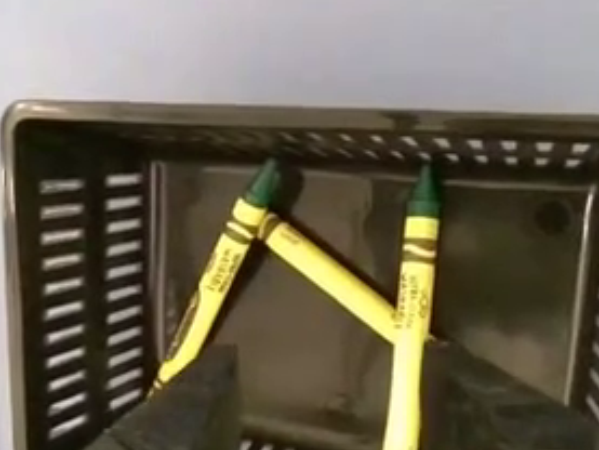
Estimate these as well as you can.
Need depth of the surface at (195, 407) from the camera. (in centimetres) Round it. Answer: 8
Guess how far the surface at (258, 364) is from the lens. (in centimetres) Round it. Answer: 22
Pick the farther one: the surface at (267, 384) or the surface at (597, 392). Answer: surface at (267, 384)
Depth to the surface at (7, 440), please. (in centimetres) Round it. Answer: 26
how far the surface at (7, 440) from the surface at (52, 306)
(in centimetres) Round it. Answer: 10
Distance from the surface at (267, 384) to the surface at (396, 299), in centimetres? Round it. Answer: 5
